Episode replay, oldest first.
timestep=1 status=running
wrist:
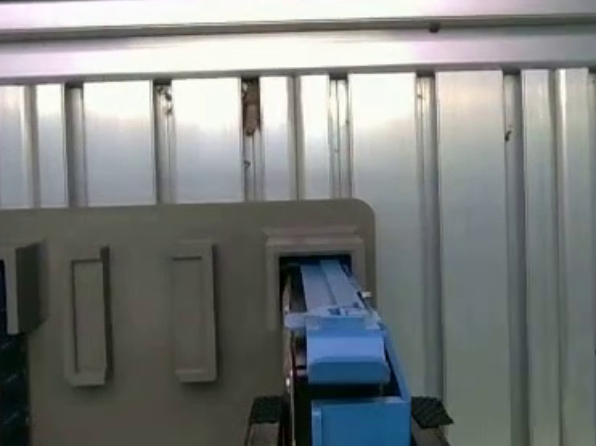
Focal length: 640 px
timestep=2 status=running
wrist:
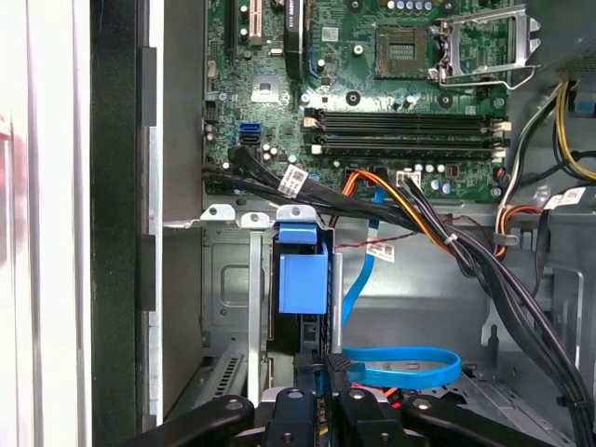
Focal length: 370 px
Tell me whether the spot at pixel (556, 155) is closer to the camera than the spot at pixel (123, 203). nope
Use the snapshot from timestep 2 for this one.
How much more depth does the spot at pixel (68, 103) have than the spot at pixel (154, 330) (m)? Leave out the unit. 0.166
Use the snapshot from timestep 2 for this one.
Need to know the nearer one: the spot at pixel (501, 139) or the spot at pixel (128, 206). spot at pixel (128, 206)
